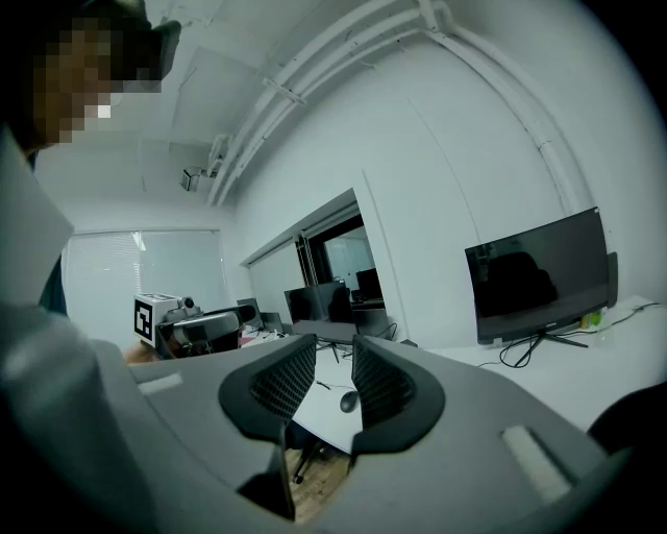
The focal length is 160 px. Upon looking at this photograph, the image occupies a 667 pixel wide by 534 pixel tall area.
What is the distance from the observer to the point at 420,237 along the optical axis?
75.9 cm

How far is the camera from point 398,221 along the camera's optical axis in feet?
2.698

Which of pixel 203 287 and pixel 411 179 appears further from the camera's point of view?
pixel 203 287

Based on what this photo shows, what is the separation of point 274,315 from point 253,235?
1.048 m

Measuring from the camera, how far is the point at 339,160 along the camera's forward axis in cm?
102.2

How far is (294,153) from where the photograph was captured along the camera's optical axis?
4.336 feet

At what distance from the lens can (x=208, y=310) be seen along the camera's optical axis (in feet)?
6.131

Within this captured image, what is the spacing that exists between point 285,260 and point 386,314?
130.1 cm

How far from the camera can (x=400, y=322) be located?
2.739 ft

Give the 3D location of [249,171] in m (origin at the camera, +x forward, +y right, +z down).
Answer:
(1.974, -1.239, -1.350)

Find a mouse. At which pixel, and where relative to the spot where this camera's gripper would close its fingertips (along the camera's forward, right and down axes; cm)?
[348,401], offset (35.5, 6.1, 44.7)

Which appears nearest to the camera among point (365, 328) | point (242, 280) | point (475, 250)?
point (475, 250)

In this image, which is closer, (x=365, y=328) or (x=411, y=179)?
(x=411, y=179)

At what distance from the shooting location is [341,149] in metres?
1.002

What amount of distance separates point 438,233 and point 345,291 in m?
0.560

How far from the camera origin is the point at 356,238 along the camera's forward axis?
4.133ft

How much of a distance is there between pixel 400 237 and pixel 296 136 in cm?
142.0

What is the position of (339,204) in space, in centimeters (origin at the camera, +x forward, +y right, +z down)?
(117.1, 4.3, -44.8)
